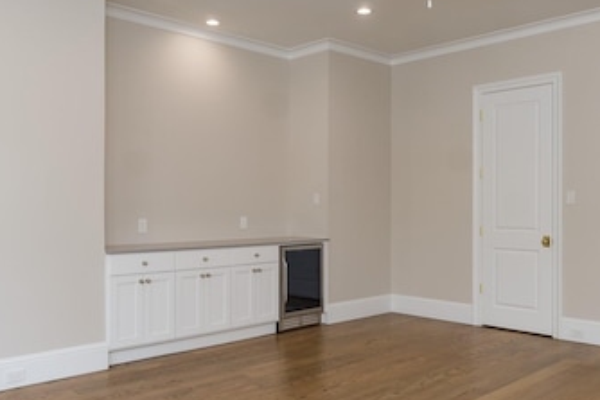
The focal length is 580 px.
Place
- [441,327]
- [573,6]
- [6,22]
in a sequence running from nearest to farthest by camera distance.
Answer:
1. [6,22]
2. [573,6]
3. [441,327]

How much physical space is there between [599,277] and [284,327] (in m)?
2.98

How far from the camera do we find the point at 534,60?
546 centimetres

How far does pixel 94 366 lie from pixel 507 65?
463 cm

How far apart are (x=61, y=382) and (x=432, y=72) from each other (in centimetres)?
470

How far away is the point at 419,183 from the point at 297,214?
4.66 ft

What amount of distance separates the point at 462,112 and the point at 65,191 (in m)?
3.94

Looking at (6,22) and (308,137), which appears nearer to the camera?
(6,22)

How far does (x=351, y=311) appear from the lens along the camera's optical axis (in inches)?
244

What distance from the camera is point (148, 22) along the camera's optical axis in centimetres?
536

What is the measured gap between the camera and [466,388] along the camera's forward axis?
3.86 metres

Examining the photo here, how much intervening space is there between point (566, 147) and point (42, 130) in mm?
4412

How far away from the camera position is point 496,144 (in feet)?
18.9

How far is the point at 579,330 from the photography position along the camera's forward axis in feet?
16.7

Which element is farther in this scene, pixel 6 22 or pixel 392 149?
pixel 392 149

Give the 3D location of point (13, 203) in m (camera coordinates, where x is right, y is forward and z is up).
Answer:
(-1.92, 4.02, -0.03)

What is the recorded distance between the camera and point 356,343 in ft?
16.9

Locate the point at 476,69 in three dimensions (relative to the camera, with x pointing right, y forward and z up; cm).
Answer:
(185, 591, 136)

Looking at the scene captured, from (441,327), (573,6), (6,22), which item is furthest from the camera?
(441,327)

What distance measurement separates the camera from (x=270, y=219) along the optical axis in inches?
251

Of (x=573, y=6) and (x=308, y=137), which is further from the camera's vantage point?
(x=308, y=137)

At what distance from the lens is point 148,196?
17.7 ft

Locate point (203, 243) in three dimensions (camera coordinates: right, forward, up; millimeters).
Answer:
(-882, 5405, -406)
